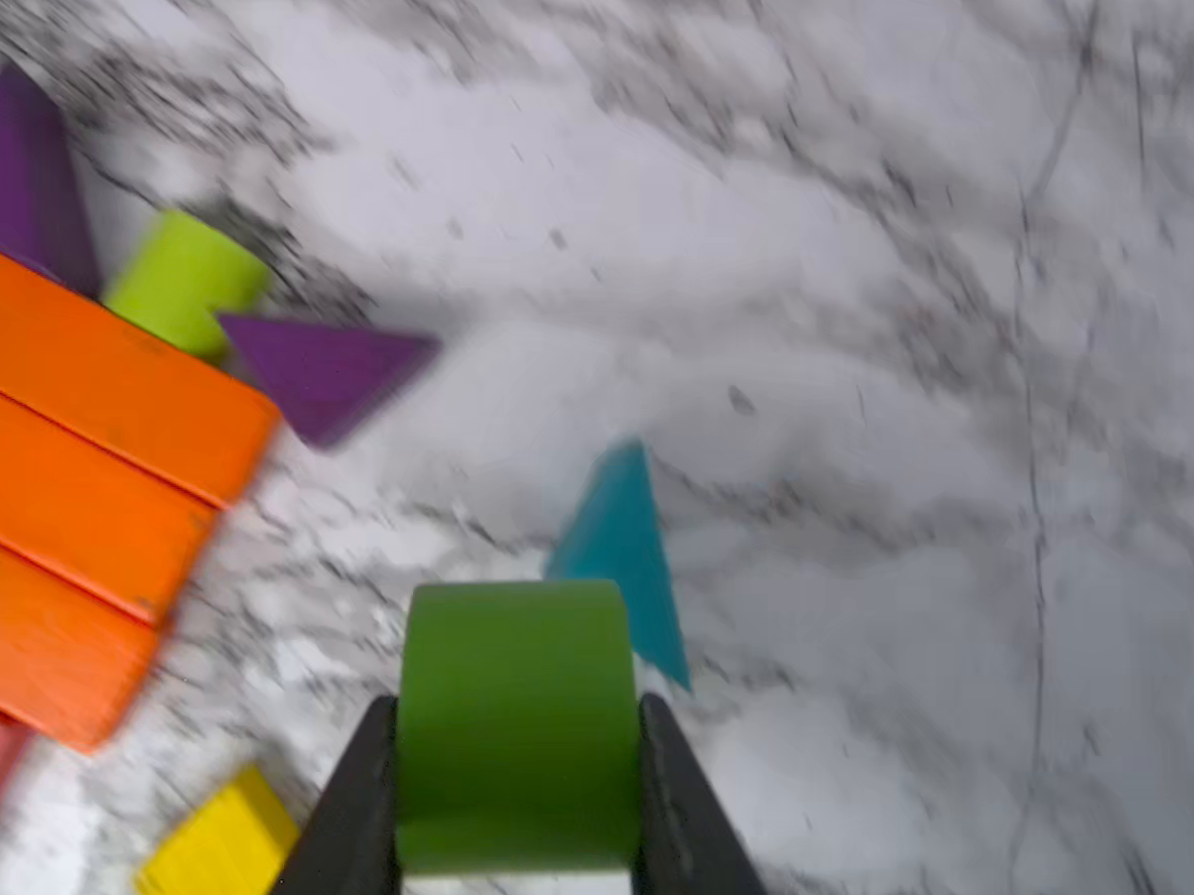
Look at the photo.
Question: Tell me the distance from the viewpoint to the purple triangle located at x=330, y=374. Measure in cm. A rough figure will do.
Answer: 17 centimeters.

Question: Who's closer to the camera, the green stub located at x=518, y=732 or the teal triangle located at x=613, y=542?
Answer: The green stub.

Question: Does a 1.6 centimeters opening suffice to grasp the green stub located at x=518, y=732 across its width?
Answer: No.

